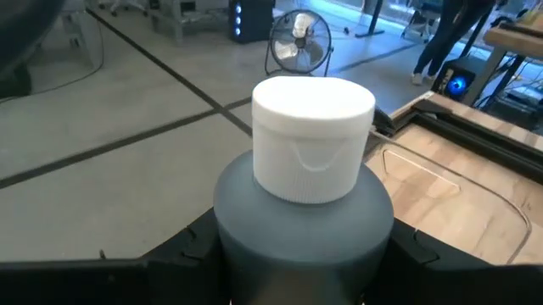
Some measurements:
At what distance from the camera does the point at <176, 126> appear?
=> The point at <176, 126> sits about 187.9 centimetres away.
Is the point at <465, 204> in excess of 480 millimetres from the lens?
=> No.
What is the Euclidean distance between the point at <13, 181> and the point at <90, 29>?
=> approx 164.0 centimetres
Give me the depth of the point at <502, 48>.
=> The camera is 131.6 centimetres from the point at <502, 48>.
